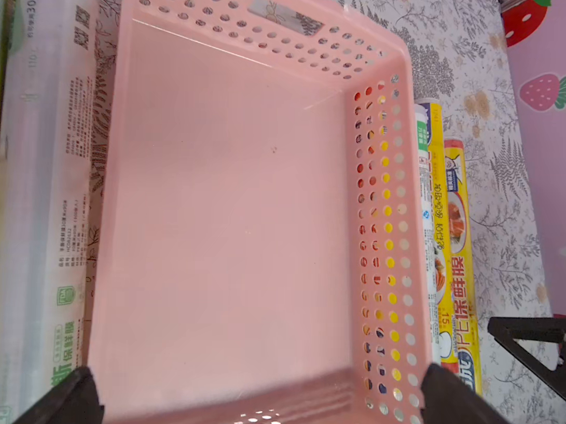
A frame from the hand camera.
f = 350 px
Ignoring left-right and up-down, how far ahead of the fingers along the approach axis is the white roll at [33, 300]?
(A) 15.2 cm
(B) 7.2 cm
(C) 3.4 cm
(B)
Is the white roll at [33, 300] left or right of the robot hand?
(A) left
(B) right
(A)
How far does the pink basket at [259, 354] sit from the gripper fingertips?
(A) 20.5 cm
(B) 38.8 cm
(A)
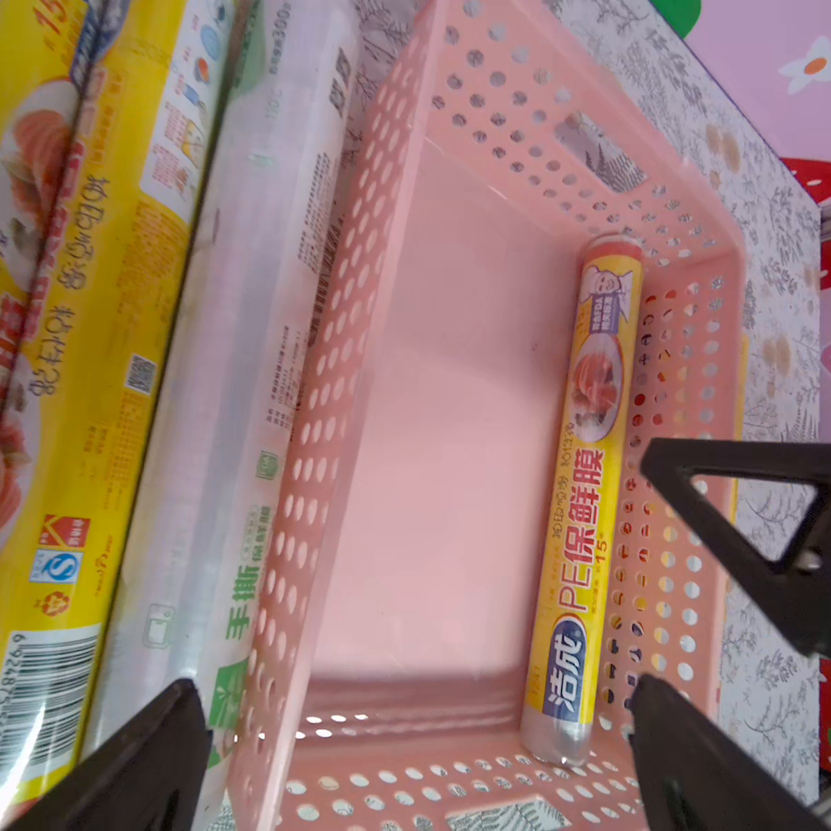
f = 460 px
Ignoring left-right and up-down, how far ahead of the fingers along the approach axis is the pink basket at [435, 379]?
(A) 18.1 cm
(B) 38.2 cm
(A)
